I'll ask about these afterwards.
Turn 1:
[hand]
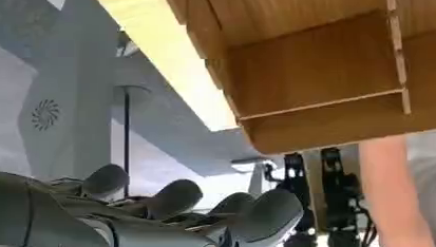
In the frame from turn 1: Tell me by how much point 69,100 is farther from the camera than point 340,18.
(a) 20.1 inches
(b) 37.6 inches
(b)
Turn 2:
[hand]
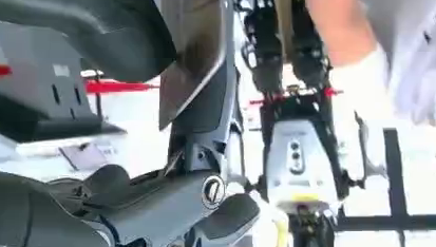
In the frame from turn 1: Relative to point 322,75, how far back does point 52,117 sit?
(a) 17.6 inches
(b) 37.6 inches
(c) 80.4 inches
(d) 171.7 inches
(b)
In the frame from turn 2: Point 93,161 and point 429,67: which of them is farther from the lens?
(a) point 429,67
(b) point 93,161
(b)
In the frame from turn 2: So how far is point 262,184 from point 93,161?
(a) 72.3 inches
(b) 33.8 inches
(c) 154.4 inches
(b)
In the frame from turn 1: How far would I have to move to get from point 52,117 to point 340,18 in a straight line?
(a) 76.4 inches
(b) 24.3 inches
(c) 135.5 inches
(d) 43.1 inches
(d)
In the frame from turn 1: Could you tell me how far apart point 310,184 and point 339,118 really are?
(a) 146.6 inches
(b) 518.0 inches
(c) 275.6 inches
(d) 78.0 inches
(d)
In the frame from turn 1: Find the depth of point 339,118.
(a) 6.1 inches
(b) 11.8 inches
(b)
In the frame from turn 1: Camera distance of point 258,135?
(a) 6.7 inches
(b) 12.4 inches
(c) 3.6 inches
(b)
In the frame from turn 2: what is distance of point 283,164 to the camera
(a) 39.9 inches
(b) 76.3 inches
(b)
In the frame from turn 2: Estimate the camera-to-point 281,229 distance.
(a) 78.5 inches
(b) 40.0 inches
(a)
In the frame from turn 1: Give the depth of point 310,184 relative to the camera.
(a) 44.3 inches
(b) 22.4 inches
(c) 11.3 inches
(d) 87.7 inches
(d)
